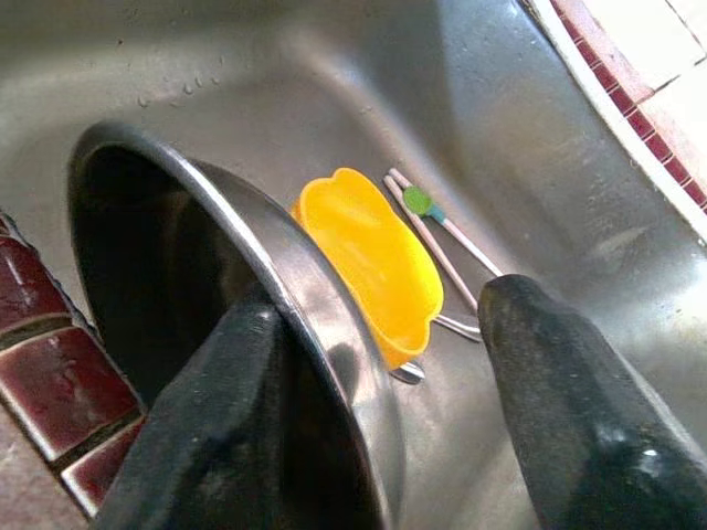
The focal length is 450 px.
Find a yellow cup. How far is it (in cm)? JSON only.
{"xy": [377, 260], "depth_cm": 27.7}
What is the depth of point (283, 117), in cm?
32.9
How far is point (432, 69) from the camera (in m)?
0.33
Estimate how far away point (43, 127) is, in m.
0.24
